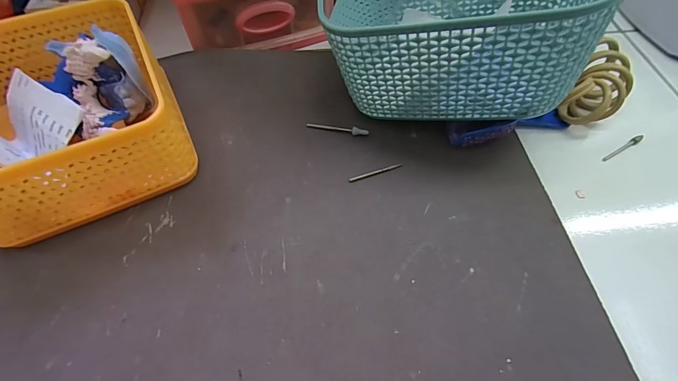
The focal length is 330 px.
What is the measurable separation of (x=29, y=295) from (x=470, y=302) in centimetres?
25.9

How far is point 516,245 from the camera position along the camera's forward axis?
0.21m

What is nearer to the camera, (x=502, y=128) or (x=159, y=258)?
(x=159, y=258)

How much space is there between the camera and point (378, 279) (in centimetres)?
20.1

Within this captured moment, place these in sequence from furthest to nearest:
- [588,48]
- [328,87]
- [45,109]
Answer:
[328,87], [45,109], [588,48]

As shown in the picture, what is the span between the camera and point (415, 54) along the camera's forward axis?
0.624 feet

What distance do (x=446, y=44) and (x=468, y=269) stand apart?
0.441ft

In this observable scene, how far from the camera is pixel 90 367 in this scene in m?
0.17

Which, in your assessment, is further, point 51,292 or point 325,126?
point 325,126

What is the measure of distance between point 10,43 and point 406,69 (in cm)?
26.7

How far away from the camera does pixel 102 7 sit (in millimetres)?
229

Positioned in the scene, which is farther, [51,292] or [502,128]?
[502,128]

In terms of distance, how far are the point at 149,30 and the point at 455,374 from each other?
0.39m

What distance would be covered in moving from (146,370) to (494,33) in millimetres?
253

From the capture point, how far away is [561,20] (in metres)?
0.16

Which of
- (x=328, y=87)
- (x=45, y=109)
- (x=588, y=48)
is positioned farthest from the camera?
(x=328, y=87)

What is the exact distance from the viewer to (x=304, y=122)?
10.26 inches

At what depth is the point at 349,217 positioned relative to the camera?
22.2 centimetres

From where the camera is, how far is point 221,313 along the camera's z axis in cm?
18.9

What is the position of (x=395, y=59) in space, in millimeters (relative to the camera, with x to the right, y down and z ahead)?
(34, -79, 196)

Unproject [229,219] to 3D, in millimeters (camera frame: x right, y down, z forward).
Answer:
(-73, 19, 218)

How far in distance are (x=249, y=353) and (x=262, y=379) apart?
0.048ft

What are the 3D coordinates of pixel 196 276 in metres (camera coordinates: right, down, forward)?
(-0.087, 0.052, 0.198)
